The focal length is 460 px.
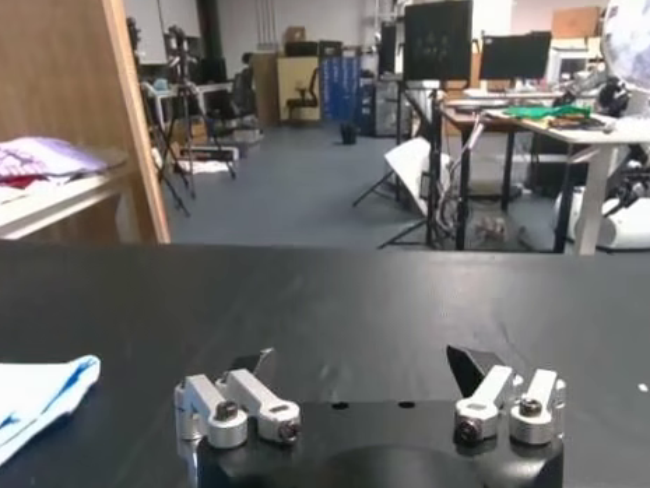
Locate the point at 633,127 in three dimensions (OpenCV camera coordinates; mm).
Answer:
(914, -343, 1327)

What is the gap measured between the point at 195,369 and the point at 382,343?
0.161 m

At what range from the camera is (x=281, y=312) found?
1.532 ft

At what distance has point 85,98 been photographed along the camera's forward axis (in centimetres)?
143.5

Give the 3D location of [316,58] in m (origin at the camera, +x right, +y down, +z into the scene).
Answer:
(-0.114, -2.644, 6.605)

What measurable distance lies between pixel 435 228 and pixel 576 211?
81.3 centimetres

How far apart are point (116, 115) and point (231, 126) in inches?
190.04

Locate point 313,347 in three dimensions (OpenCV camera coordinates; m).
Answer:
(-0.010, 0.091, 0.409)

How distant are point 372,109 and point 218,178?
8.413 ft

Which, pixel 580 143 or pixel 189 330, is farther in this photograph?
pixel 580 143

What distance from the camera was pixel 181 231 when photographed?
3096mm

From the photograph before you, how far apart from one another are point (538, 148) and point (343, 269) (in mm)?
3536

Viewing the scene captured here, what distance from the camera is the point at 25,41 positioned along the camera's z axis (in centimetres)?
135.3

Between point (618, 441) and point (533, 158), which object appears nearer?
point (618, 441)

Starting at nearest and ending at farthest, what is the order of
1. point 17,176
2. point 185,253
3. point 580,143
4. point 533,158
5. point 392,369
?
point 392,369 → point 185,253 → point 17,176 → point 580,143 → point 533,158

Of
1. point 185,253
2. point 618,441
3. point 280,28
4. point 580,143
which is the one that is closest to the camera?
point 618,441

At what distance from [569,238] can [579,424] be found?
245.1 centimetres

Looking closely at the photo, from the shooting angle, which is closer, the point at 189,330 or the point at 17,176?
the point at 189,330

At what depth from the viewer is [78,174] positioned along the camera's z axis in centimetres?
107.7

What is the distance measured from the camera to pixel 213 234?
3034 mm

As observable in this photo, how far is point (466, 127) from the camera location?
206.0 cm

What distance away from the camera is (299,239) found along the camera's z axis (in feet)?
9.363

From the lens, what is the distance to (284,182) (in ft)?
13.622
